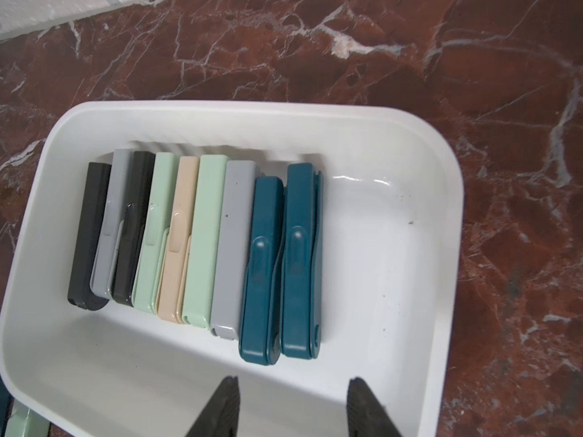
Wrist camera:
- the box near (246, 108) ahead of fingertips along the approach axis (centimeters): 15.1
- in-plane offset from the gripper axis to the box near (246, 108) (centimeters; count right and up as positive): -3.3, 7.4
